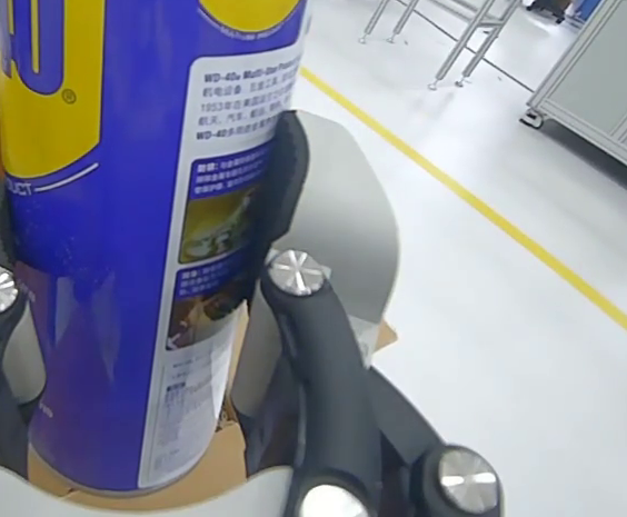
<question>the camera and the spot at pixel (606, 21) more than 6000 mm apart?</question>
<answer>No.</answer>
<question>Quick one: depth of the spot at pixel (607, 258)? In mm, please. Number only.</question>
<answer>2571</answer>
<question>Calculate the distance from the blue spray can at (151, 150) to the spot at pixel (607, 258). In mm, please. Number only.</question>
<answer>2757</answer>
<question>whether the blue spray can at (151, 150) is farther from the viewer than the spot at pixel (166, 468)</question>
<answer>No.</answer>
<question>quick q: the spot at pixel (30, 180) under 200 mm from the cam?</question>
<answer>Yes.</answer>
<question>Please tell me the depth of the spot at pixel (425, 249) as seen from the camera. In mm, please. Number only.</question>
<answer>2048</answer>
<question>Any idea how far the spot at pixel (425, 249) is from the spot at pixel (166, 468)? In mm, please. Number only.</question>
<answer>1950</answer>
